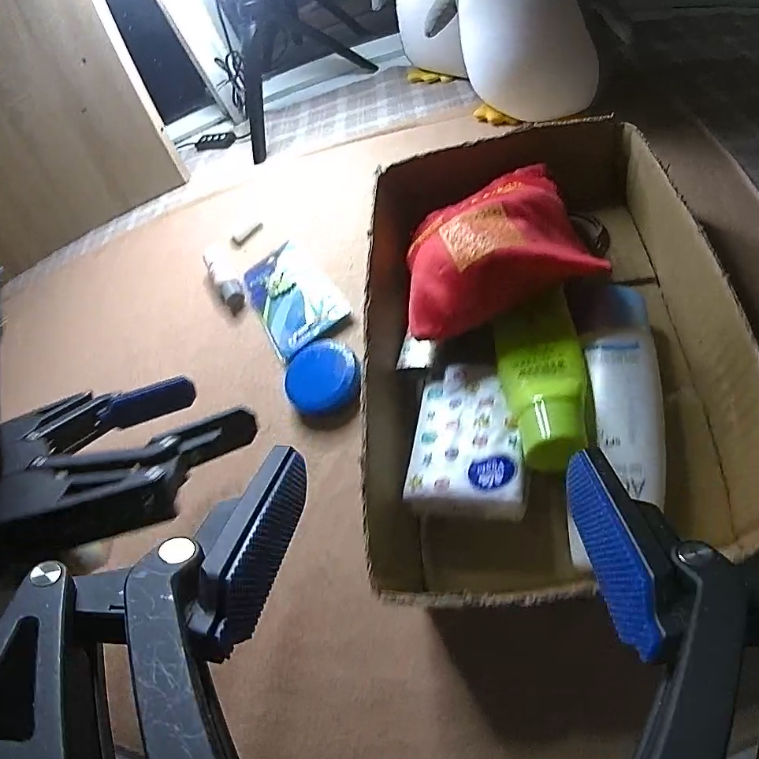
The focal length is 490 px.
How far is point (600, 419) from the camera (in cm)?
20.9
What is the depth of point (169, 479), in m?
0.161
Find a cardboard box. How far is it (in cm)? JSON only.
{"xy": [724, 287], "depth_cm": 20.0}
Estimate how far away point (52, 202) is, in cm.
51.6
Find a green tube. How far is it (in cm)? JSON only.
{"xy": [545, 388], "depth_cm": 21.0}
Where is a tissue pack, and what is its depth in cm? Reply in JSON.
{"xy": [463, 452], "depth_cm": 21.7}
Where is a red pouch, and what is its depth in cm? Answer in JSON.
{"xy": [494, 247], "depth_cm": 23.4}
